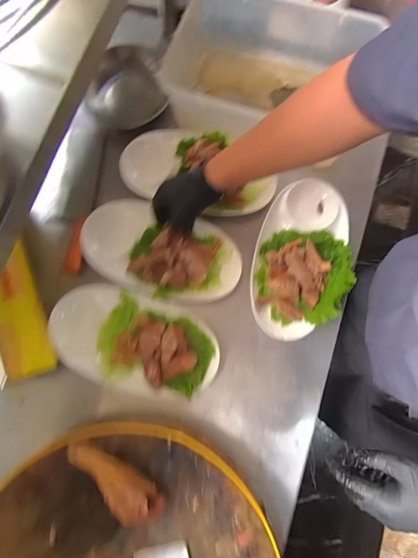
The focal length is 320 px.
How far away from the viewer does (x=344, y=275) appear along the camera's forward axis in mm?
578

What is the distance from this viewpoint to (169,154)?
65.4 centimetres

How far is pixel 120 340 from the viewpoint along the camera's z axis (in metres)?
0.57

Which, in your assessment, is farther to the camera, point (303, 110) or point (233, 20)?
point (233, 20)

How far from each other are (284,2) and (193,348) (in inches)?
26.87

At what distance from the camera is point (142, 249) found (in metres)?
0.61

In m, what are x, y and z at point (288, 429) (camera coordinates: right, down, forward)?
(0.143, 0.272, 0.573)

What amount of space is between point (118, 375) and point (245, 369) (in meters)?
0.23

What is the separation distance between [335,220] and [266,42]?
423 millimetres

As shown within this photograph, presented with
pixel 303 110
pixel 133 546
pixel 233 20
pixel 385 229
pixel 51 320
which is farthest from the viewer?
pixel 385 229

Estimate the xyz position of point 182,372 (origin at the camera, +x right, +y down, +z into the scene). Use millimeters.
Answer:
(-47, 165, 563)

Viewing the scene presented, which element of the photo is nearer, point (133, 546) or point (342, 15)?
point (133, 546)

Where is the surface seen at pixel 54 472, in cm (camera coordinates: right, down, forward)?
(-23.1, 28.9, 47.5)

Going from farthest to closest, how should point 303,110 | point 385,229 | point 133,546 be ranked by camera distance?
1. point 385,229
2. point 133,546
3. point 303,110

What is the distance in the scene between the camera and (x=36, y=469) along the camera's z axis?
477 millimetres

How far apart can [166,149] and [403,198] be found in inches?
53.27

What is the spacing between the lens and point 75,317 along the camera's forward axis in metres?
0.57

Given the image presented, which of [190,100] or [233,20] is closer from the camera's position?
[190,100]

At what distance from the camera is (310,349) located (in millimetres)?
584

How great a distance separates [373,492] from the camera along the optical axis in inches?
14.67

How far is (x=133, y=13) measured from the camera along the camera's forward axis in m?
0.73

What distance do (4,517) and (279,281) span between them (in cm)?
55.6

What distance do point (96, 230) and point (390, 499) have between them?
1.912 feet
